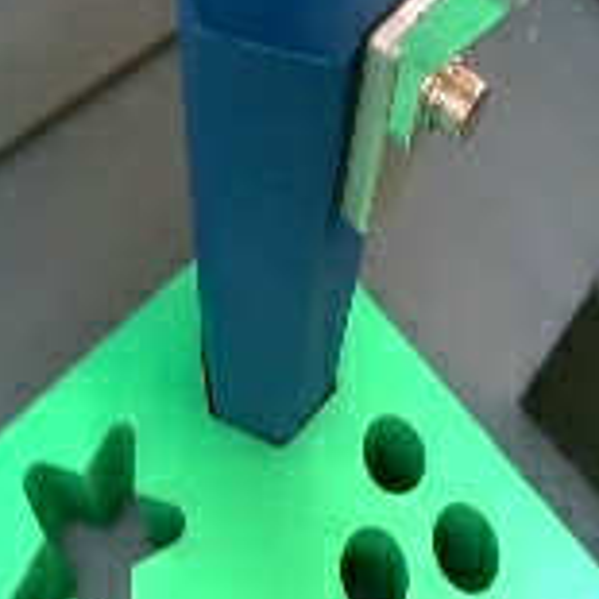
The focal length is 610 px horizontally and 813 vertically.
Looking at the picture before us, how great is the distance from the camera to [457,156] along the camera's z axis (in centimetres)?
34.8

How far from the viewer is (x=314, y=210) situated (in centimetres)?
13.0

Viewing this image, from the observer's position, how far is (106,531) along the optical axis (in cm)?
24.3

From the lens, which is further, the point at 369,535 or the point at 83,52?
the point at 83,52

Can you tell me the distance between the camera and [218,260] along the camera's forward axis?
14.9 cm

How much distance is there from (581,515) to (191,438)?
0.564 ft

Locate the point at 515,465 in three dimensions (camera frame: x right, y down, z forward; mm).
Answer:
(94, 54, 277)

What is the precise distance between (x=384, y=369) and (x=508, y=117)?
19.7 centimetres

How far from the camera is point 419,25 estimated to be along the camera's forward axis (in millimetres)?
106

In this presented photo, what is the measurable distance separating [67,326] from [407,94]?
0.726 ft

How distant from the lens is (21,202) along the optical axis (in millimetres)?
308

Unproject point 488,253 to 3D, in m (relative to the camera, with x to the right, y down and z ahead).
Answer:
(0.098, -0.019, 0.322)

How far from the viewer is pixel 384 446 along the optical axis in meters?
0.225

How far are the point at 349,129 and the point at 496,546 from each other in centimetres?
13.0

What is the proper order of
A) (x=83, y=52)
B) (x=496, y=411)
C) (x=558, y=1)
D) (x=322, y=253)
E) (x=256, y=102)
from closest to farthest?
(x=256, y=102), (x=322, y=253), (x=496, y=411), (x=83, y=52), (x=558, y=1)

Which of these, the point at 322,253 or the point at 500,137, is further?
the point at 500,137

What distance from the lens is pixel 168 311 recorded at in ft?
0.765

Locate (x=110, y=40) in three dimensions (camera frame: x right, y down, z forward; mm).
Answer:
(-111, -114, 340)

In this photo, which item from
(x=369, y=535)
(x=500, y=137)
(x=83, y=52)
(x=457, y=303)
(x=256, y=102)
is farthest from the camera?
(x=500, y=137)

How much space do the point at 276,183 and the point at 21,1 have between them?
10.03 inches

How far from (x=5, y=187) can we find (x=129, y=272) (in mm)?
82

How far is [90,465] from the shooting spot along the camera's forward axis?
0.685 feet

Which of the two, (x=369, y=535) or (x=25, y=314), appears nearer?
(x=369, y=535)
